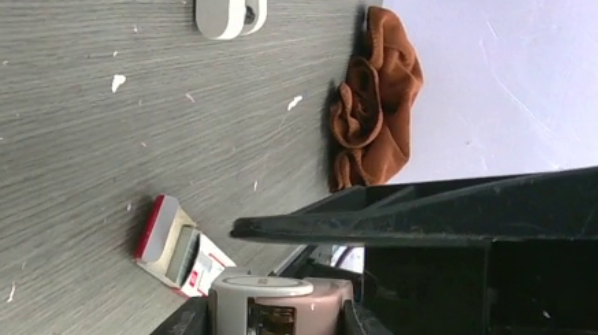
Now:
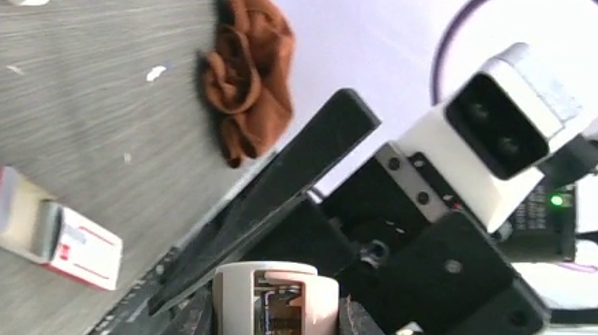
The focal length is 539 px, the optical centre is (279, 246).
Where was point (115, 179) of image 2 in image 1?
[242, 205]
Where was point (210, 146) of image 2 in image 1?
[320, 175]
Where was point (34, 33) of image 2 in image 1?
[211, 62]
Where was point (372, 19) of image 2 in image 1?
[503, 73]
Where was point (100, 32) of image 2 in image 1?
[261, 61]
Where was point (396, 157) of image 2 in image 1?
moved
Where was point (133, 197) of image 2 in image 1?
hidden
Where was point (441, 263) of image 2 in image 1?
out of view
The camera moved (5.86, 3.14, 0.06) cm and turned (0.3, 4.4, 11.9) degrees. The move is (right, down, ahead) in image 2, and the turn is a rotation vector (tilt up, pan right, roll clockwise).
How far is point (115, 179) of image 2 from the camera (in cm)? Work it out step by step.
In image 1: (242, 205)
Lens distortion: small
Without the rotation = (242, 205) rotated by (-0.3, -4.4, -11.9) degrees = (193, 220)
Disparity in x = 193 - 115 = 78 px
Pixels from centre = 193 - 279 = -86 px
Depth = (focal length * move right - pixels from centre * move ahead) / disparity = (539 * 5.86 - (-86) * 0.06) / 78 = (3158.54 - (-5.16)) / 78 = 3163.7 / 78 = 40.6 cm
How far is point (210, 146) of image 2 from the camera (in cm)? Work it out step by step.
In image 1: (320, 175)
Lens distortion: small
Without the rotation = (320, 175) rotated by (-0.3, -4.4, -11.9) degrees = (264, 175)
Disparity in x = 264 - 210 = 54 px
Pixels from centre = 264 - 279 = -15 px
Depth = (focal length * move right - pixels from centre * move ahead) / disparity = (539 * 5.86 - (-15) * 0.06) / 54 = (3158.54 - (-0.9)) / 54 = 3159.44 / 54 = 58.5 cm
